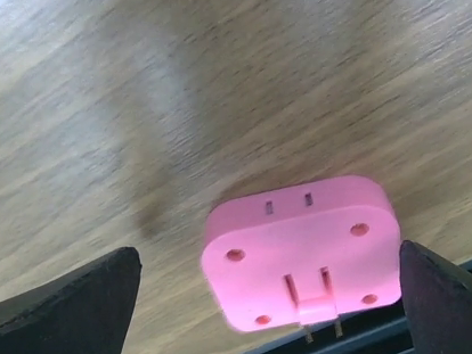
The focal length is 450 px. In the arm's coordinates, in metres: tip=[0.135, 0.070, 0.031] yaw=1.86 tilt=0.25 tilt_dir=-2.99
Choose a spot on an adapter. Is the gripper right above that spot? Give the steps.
Adapter: pixel (299, 250)
Where the gripper would land: (267, 255)
Error right in the image ~ 0.010 m
Error up in the image ~ 0.006 m
Image right, in the arm's axes = (cos(yaw), sin(yaw)) = (cos(1.86), sin(1.86)) = (-0.285, 0.958)
Image up, in the arm's axes = (-sin(yaw), cos(yaw)) = (-0.958, -0.285)
Move = error right * image right + error up * image up = 0.010 * (-0.285, 0.958) + 0.006 * (-0.958, -0.285) = (-0.009, 0.008) m
New position = tip + move = (0.135, 0.070) + (-0.009, 0.008) = (0.126, 0.078) m
Distance to move = sqrt((-0.009)**2 + 0.008**2) = 0.012 m
Lined up (within 0.02 m)? 0.012 < 0.02, so yes
